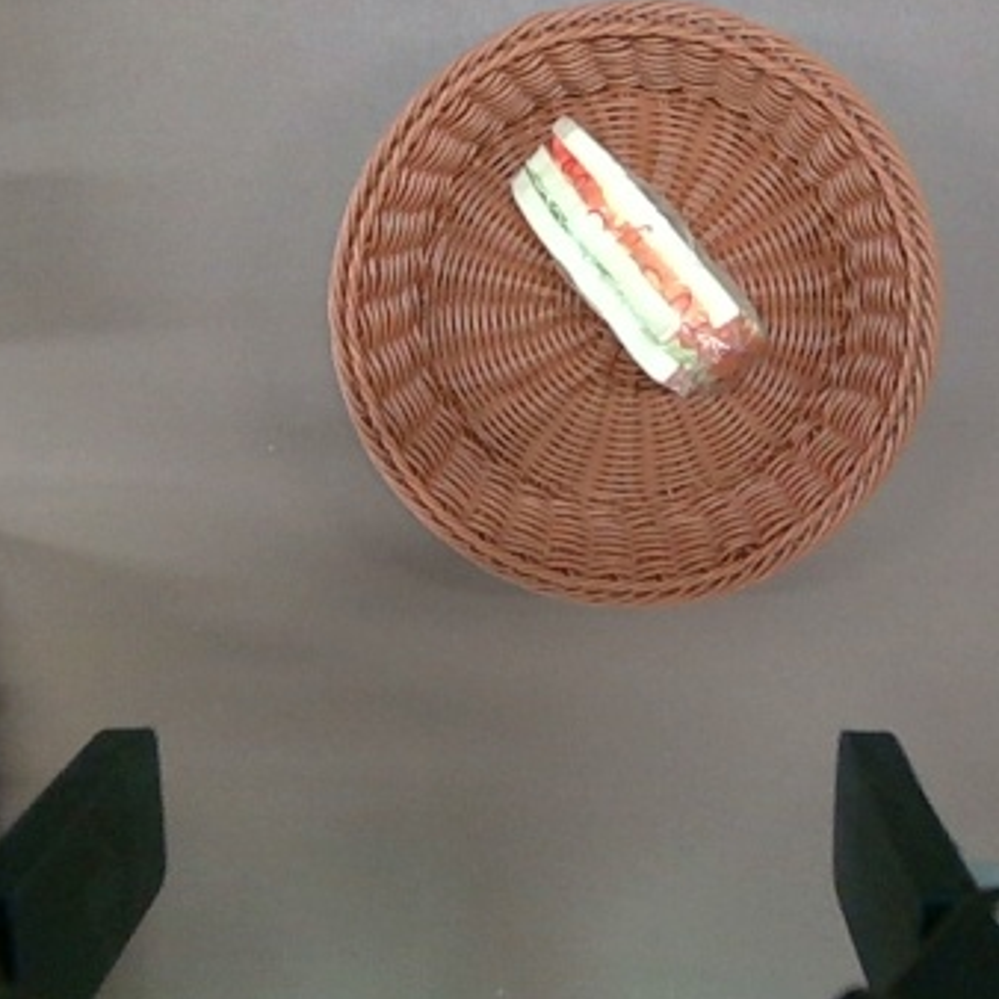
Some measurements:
Left or right of the gripper: the sandwich? Reply in plain English.
From the hand's current position, the sandwich is to the right.

Robot, how far forward along the gripper's pointing direction is the sandwich from your fingertips? Reply in plain English.
Along the tool axis, the sandwich sits beyond the tool tip by 35.3 centimetres.

So is the basket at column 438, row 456 left of the fingers, or right of them? Reply in plain English.
To bring the tool in line with the basket, nudge it left.

Suppose you drive the end effector forward by 20 centimetres. Would you still come up short of the basket? Answer yes or no.
Yes

vertical offset, wrist-cam image, gripper line to the sandwich
Reply in plain English.
To line the gripper up with the sandwich in its own frame, it must move 4.9 centimetres up.

